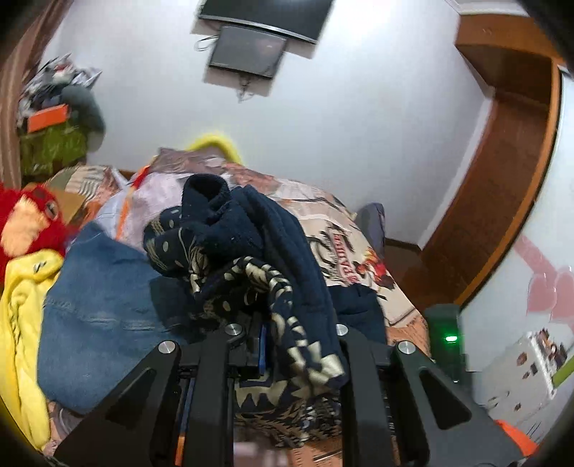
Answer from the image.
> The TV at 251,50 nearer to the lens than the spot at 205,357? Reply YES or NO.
NO.
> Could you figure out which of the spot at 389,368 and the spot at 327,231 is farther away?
The spot at 327,231.
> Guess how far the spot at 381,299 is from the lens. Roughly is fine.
51 cm.
